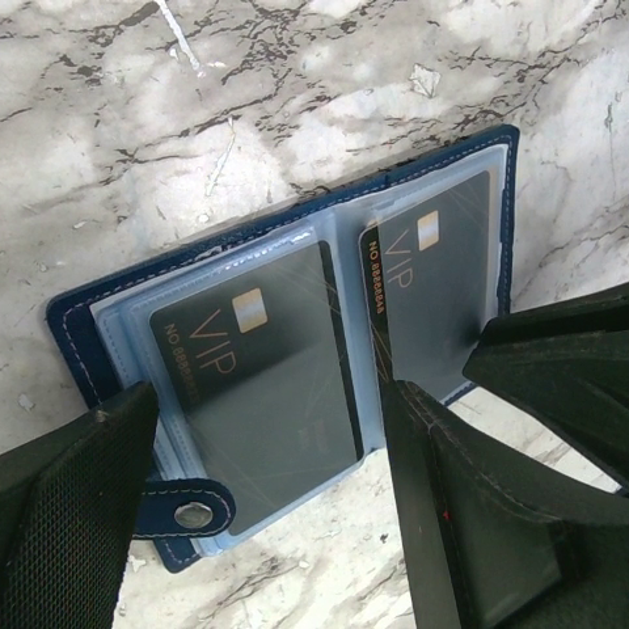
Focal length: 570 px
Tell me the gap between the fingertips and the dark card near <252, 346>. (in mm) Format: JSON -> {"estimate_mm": 16}
